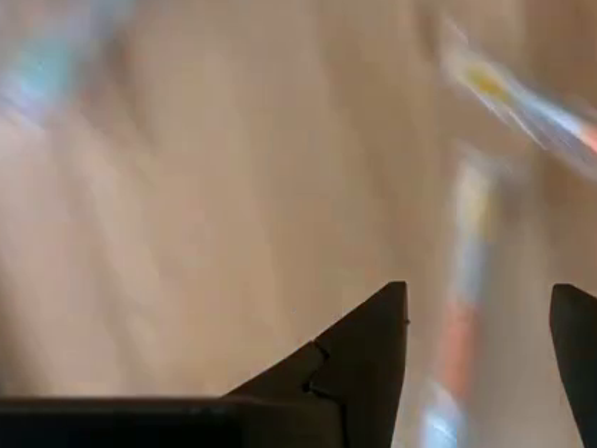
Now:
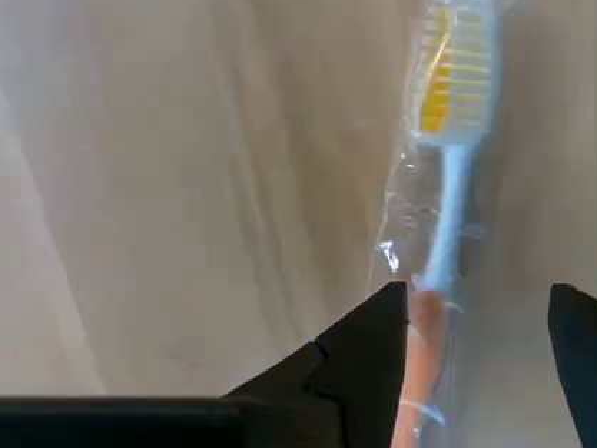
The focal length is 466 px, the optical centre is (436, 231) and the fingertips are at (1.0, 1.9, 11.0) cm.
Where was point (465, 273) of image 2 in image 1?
[490, 280]
